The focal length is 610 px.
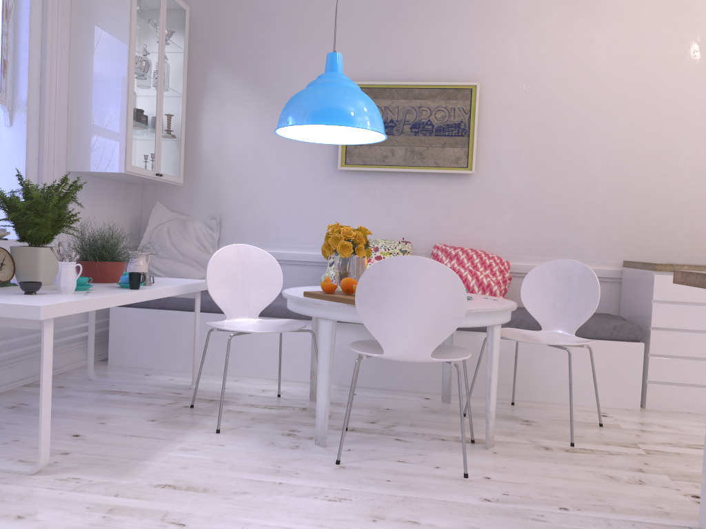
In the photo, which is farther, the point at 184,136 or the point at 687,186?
the point at 184,136

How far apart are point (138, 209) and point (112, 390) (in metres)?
1.75

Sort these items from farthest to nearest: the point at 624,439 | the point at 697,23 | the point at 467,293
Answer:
the point at 697,23
the point at 467,293
the point at 624,439

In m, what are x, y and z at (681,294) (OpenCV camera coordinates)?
(1.87, 0.17, 3.48)

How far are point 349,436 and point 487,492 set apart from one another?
29.6 inches

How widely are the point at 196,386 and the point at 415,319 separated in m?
1.34

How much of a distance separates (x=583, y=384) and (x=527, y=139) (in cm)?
172

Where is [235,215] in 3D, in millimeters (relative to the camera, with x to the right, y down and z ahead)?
(-884, -371, 4600)

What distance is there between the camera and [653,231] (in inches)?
163

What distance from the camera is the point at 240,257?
3.25 meters

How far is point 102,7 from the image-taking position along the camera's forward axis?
3709 millimetres

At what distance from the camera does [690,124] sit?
13.4 feet

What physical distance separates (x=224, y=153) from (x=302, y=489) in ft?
9.96

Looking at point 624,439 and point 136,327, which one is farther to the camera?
point 136,327

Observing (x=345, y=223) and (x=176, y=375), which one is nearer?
(x=176, y=375)

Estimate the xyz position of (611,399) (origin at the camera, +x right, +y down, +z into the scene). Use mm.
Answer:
(1482, 774, 3509)

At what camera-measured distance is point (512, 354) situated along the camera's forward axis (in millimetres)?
3586

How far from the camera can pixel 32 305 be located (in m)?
2.07

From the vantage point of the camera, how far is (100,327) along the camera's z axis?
425cm

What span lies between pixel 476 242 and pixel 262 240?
5.17 ft

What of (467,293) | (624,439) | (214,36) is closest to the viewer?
(624,439)

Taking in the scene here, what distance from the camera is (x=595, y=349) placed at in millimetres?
3514

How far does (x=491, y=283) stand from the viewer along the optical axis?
3.87m
